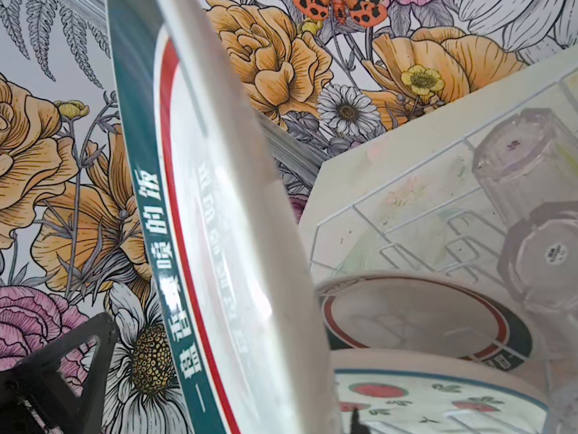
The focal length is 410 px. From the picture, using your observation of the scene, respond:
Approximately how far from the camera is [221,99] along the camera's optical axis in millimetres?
75

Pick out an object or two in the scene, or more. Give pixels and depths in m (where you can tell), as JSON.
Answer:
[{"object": "white wire dish rack", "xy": [396, 205]}, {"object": "strawberry-patterned plate", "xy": [435, 397]}, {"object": "banded plate", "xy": [422, 320]}, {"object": "white plate", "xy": [206, 270], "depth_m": 0.198}]

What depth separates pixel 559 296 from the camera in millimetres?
206

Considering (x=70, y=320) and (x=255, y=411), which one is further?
(x=70, y=320)

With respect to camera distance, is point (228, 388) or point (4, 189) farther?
point (4, 189)

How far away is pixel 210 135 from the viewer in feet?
0.25

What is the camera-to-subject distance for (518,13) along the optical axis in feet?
1.48

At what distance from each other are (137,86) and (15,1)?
699 millimetres

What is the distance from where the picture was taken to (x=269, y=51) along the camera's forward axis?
693 mm

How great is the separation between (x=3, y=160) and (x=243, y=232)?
0.73 meters

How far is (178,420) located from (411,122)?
24.09 inches

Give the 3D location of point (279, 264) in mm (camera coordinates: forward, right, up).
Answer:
(71, -1, -8)

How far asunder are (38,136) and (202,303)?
621 mm

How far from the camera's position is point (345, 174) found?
760mm

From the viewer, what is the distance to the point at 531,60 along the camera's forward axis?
490 millimetres

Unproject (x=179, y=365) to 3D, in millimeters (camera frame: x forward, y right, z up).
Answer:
(225, -56, -73)

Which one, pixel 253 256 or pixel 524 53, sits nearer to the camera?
pixel 253 256

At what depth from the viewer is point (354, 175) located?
28.61 inches
